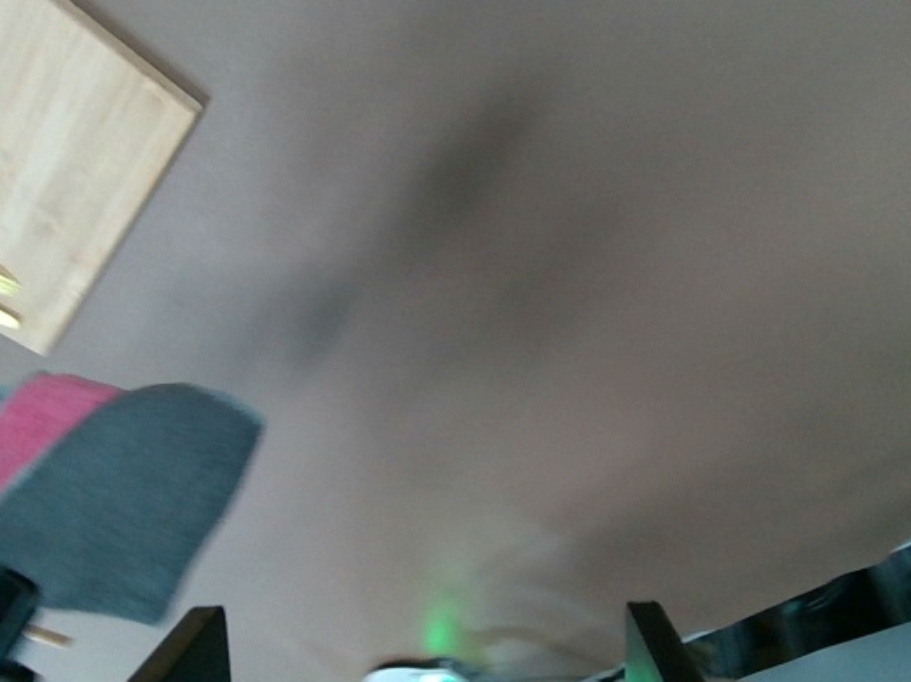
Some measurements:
Along the gripper's pointing direction, would the cloth seen at (107, 524) lie beyond a 46 centimetres advance? Return JSON.
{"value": false}
What's the sideways correction so the jaws line up with the cloth seen at (107, 524) (cm)? Return JSON. Positive means right.
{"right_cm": -19.2}
